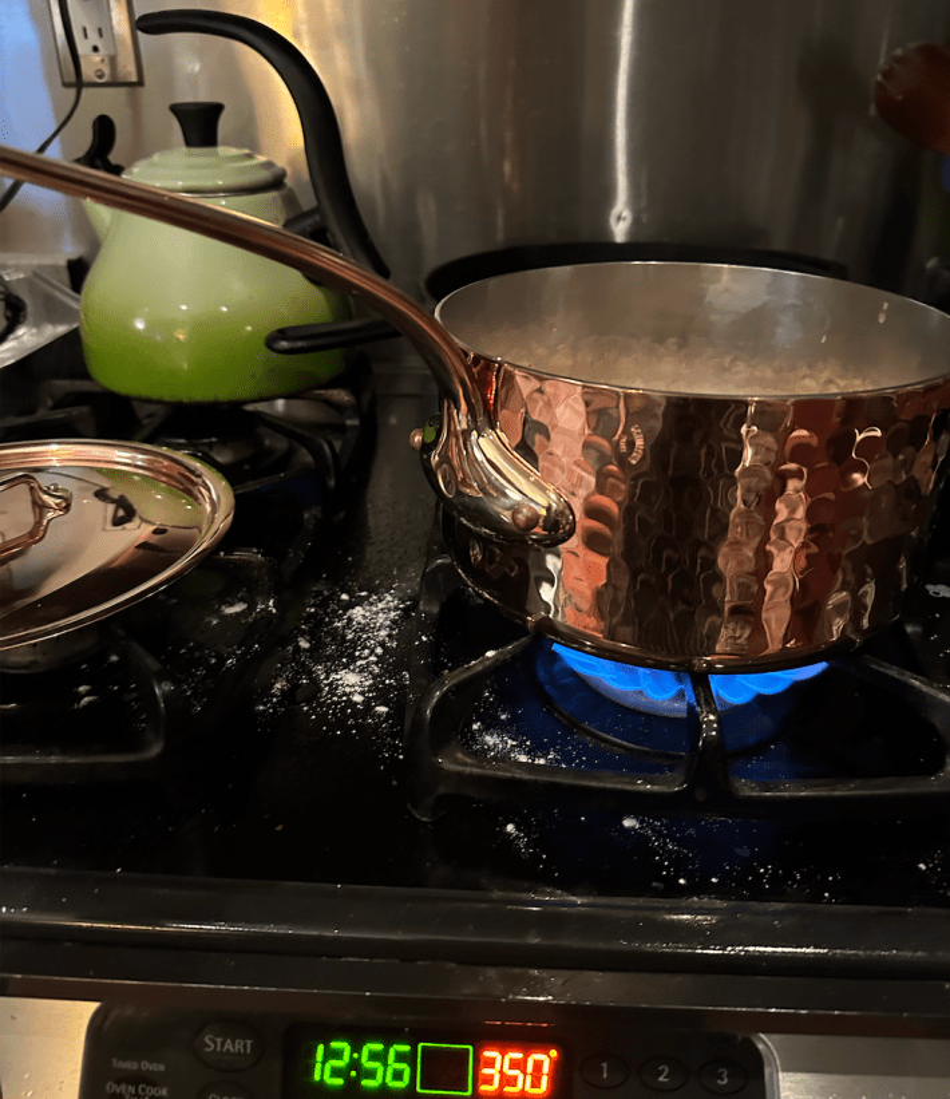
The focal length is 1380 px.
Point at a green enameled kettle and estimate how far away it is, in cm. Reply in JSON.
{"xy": [201, 285], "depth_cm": 78.5}
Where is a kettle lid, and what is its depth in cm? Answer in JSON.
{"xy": [206, 159], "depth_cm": 80.4}
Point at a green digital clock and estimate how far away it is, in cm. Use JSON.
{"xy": [361, 1066], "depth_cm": 52.3}
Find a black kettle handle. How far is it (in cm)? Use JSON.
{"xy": [309, 121], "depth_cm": 81.2}
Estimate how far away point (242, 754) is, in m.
0.599
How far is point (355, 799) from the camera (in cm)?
58.0
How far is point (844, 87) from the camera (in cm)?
88.7
